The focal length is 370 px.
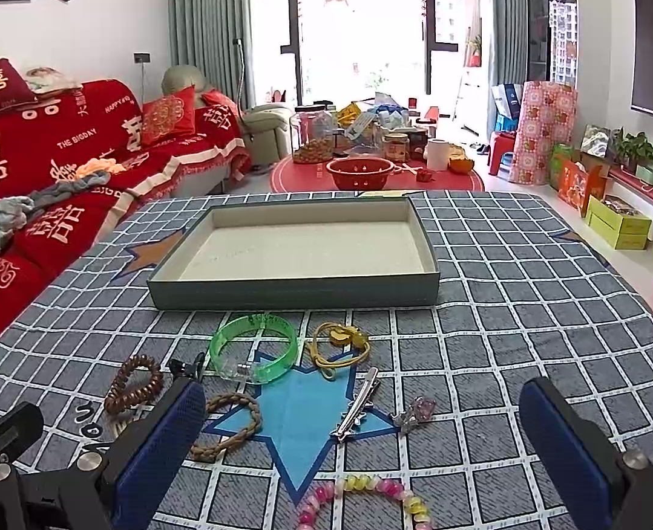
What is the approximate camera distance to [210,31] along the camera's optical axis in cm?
291.6

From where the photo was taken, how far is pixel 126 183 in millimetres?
1302

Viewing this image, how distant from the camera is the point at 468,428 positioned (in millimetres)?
217

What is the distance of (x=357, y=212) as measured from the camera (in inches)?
20.24

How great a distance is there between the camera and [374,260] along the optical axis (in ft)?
1.372

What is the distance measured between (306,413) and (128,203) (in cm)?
127.7

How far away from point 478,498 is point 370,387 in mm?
107

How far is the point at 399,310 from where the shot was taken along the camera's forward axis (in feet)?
1.102

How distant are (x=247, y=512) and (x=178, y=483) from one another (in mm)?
51

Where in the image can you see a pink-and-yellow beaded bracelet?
(363,525)

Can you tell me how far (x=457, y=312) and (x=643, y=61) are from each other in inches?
93.20

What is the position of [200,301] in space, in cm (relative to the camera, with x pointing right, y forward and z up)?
(-12.5, 35.3, -3.5)

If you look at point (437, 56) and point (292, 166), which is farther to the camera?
point (437, 56)

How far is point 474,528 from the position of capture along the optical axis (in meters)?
0.154

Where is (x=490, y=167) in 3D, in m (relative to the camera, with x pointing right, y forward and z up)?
(1.266, 2.642, 0.779)

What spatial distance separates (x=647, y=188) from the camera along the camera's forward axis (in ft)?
4.747

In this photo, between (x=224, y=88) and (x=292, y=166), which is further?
(x=224, y=88)

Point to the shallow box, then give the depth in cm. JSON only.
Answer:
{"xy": [299, 280], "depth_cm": 33.2}

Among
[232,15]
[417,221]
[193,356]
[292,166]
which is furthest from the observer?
[232,15]
